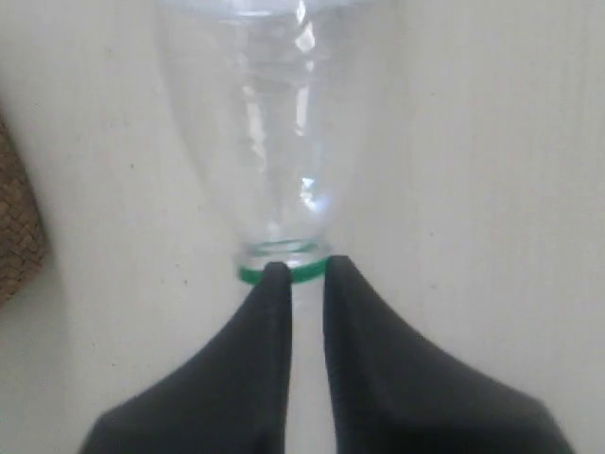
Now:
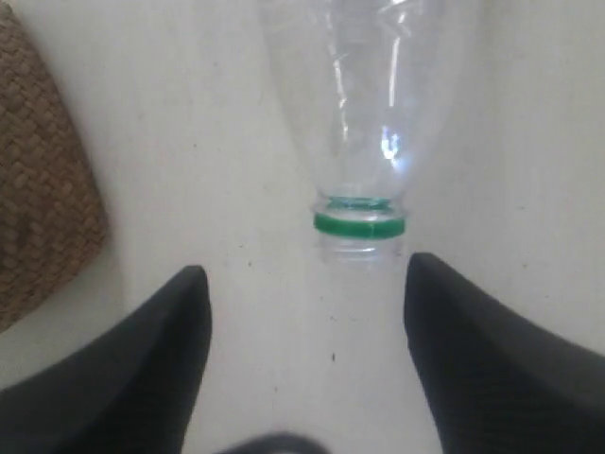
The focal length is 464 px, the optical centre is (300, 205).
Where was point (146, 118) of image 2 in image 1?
[83, 137]
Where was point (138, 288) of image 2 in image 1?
[81, 305]
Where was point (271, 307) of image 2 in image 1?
[211, 327]
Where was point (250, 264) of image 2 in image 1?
[189, 284]
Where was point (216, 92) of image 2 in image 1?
[150, 114]
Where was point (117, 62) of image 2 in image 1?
[52, 80]
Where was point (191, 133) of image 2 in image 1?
[128, 154]
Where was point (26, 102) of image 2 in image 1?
out of view
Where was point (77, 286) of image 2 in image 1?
[20, 301]
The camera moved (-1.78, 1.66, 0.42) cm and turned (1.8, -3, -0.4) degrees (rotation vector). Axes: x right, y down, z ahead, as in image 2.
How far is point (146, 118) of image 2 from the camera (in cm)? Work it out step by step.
Match in image 1: (83, 137)
Lens distortion: small
Without the rotation = (83, 137) rotated by (-1.8, 3, 0.4) degrees = (113, 152)
Parallax in y = 152 − 118 = 34 px
Pixels from centre = 152 − 205 = -53 px
Depth = (focal length × move down − pixels from centre × move ahead) / parallax = (464 × 1.66 − (-53) × 0.42) / 34 = (770.24 − (-22.26)) / 34 = 792.5 / 34 = 23.3 cm
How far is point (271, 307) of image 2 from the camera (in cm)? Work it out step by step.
Match in image 1: (211, 327)
Lens distortion: small
Without the rotation = (211, 327) rotated by (-1.8, 3, 0.4) degrees = (234, 341)
Parallax in x = 234 − 271 = -37 px
Pixels from centre = 234 − 300 = -66 px
Depth = (focal length × move right − pixels from centre × move ahead) / parallax = (464 × (-1.78) − (-66) × 0.42) / (-37) = (-825.92 − (-27.72)) / (-37) = -798.2 / (-37) = 21.6 cm
